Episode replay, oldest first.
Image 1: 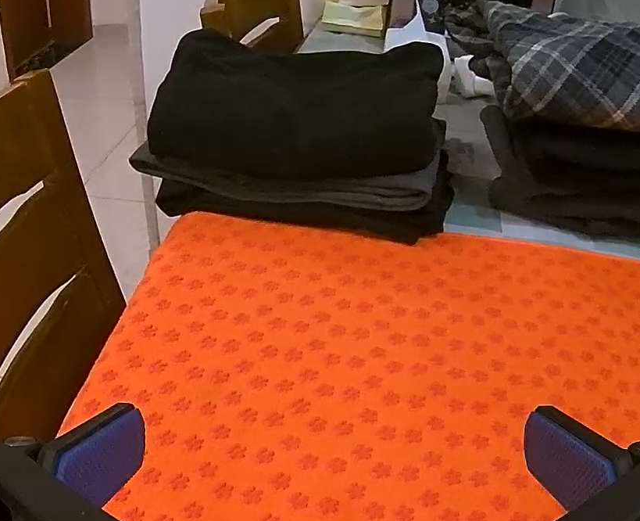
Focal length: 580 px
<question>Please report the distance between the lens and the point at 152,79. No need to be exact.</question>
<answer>1.29 metres.</answer>
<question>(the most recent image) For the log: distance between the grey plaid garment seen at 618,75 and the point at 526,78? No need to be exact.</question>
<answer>0.09 metres.</answer>
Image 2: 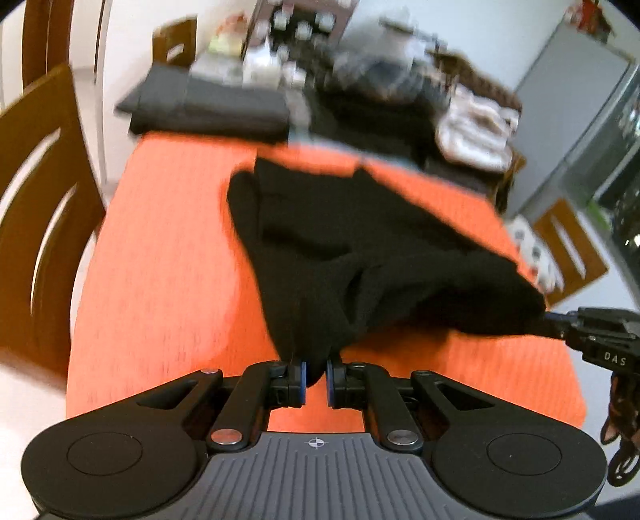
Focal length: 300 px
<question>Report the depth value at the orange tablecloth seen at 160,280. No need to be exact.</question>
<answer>0.25 metres.</answer>
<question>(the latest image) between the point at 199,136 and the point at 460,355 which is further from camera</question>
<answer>The point at 199,136.</answer>
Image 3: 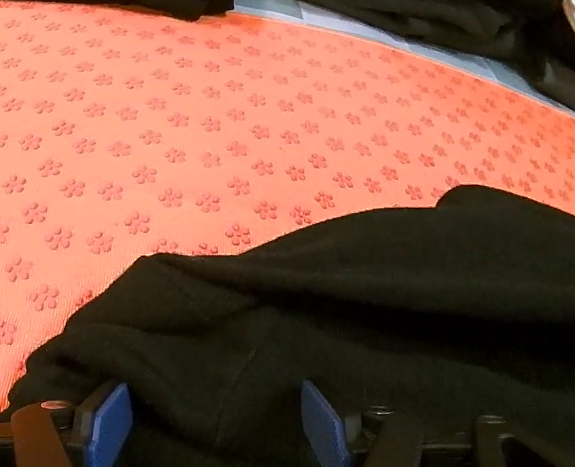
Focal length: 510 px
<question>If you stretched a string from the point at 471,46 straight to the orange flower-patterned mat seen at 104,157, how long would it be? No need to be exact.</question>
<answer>0.37 metres.</answer>
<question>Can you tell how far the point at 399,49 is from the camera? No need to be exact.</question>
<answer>0.41 metres.</answer>
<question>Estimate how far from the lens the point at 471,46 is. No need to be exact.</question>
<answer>0.44 metres.</answer>
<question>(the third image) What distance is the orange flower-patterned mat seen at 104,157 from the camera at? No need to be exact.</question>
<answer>0.23 metres.</answer>
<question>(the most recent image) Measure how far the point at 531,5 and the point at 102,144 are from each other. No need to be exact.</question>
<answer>0.40 metres.</answer>
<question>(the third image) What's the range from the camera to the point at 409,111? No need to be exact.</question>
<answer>0.34 metres.</answer>
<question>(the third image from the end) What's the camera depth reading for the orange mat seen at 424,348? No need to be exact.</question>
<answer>0.43 metres.</answer>
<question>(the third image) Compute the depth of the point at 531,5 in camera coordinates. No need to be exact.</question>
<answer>0.39 metres.</answer>
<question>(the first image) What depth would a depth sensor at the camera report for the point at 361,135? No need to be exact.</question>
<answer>0.49 metres.</answer>
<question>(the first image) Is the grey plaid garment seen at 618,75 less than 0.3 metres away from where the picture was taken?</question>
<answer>No.</answer>
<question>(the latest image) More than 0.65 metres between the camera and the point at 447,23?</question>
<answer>No.</answer>
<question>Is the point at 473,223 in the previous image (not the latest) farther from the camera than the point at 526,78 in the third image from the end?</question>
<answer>Yes.</answer>
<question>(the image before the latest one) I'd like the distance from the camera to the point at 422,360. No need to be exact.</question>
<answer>0.30 metres.</answer>
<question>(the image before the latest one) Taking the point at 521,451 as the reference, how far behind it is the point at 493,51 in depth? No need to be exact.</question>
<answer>0.88 metres.</answer>
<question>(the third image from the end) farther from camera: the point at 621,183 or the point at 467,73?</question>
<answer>The point at 467,73.</answer>
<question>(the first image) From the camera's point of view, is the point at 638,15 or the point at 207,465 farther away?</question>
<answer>The point at 638,15.</answer>
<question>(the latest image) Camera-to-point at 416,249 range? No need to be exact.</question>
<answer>0.18 metres.</answer>
